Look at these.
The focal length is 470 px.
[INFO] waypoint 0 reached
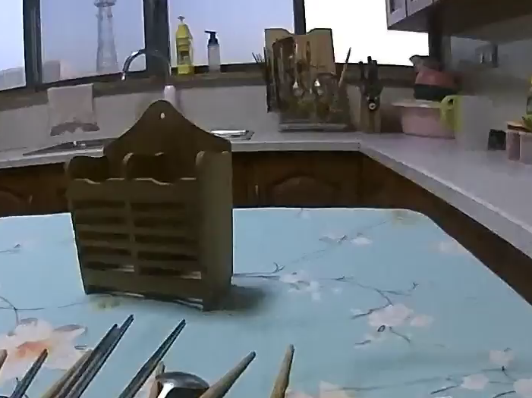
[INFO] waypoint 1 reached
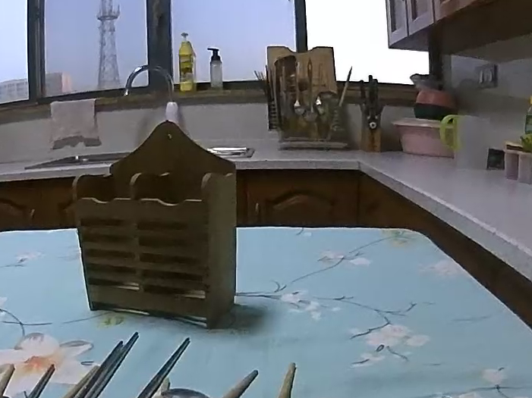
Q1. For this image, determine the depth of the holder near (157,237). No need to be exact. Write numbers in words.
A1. Four hundred twenty-three millimetres

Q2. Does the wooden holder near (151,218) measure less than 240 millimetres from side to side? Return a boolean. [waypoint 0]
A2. True

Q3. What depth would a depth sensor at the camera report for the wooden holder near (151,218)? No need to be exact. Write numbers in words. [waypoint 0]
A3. Four hundred eleven millimetres

